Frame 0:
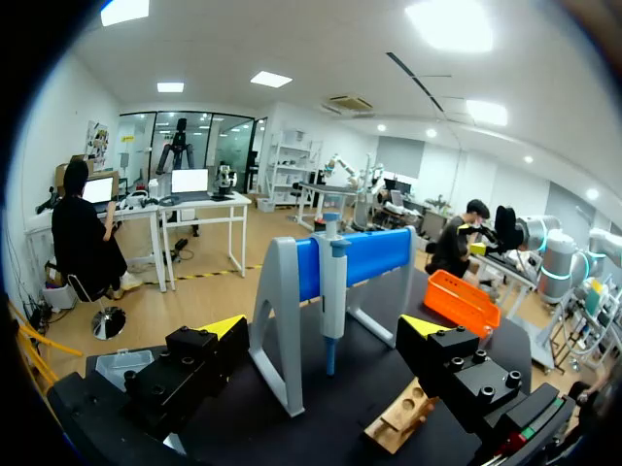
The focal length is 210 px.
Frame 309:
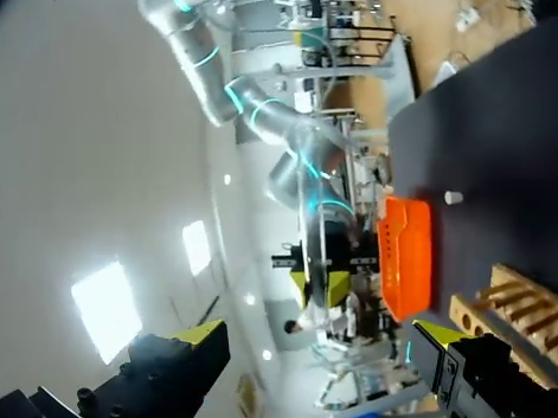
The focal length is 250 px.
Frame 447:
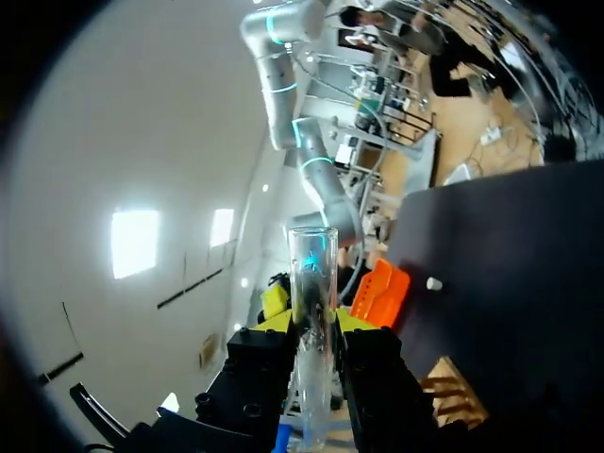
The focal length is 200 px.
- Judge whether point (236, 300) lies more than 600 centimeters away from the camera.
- Nope
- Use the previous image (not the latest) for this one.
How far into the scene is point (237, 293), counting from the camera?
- 420 centimeters
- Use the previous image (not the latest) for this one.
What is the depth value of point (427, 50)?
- 144 centimeters
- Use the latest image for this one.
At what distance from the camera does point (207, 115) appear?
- 184 centimeters
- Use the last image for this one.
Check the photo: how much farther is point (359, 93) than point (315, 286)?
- 304 centimeters
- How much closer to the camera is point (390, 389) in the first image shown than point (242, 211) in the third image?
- 355 centimeters
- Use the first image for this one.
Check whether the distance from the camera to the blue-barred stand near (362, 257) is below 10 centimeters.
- Nope
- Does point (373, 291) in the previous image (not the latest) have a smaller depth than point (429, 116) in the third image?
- Nope
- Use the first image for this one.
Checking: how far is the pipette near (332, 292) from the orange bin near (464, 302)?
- 51 centimeters
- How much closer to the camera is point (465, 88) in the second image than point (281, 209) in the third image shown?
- 509 centimeters
